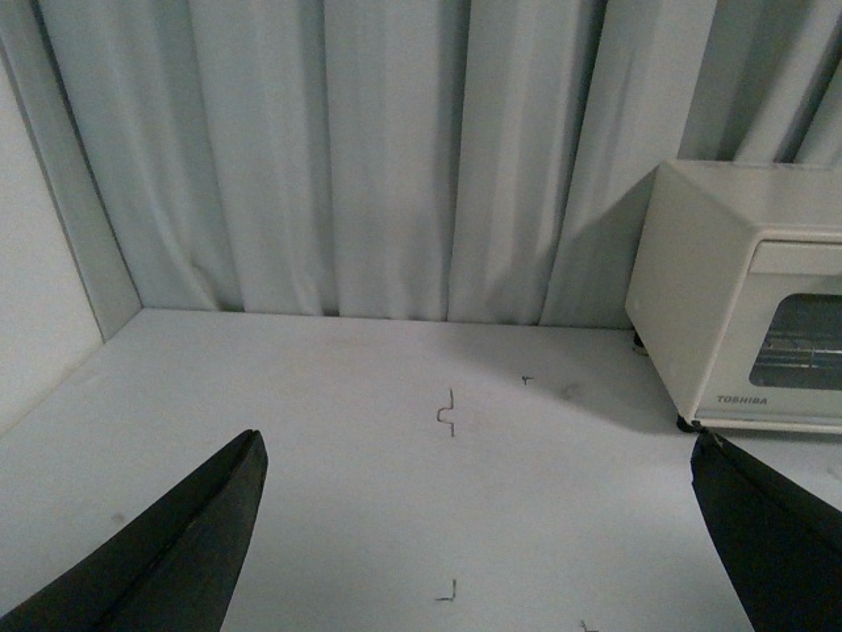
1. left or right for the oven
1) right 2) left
1)
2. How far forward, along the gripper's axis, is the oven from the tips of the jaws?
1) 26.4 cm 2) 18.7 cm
1)
